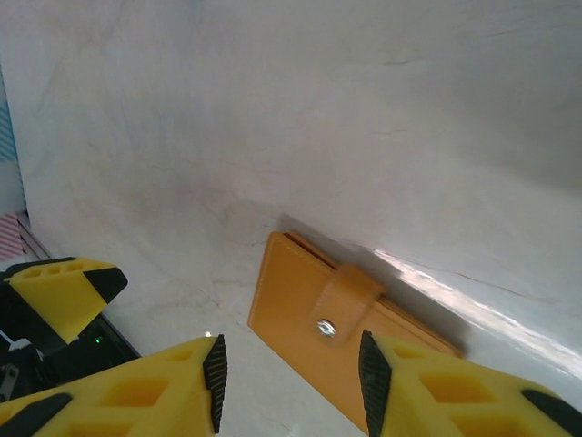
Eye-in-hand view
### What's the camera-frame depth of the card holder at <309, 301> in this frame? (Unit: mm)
approximately 184 millimeters

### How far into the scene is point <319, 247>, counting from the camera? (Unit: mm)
approximately 189 millimeters

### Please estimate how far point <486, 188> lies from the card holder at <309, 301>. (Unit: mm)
approximately 98 millimeters

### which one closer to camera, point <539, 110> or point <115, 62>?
point <539, 110>

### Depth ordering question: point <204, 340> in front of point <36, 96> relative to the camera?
yes

